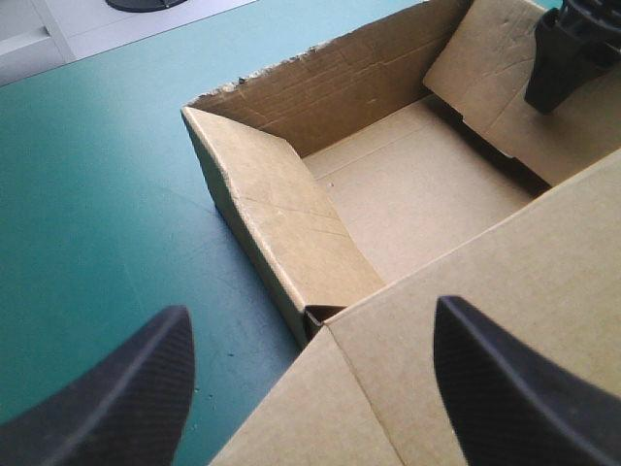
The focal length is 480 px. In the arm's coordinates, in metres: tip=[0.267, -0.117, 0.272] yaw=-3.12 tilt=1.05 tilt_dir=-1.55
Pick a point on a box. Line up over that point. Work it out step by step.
Box: pixel (375, 194)
Spot straight below the gripper: (315, 446)
Gap right in the image ≈ 0.059 m
Gap up in the image ≈ 0.217 m
Image right, in the arm's axes = (cos(yaw), sin(yaw)) = (cos(-3.12), sin(-3.12)) = (-1.000, -0.022)
Image up, in the arm's axes = (-sin(yaw), cos(yaw)) = (0.022, -1.000)
Move = gap right * image right + gap up * image up = 0.059 * (-1.000, -0.022) + 0.217 * (0.022, -1.000) = (-0.054, -0.218) m
Goal = tip + move = (0.267, -0.117) + (-0.054, -0.218) = (0.213, -0.335) m
Distance to move = sqrt((-0.054)^2 + (-0.218)^2) = 0.225 m
Lined up before the move (within 0.02 m)? 0.225 >= 0.02, so no
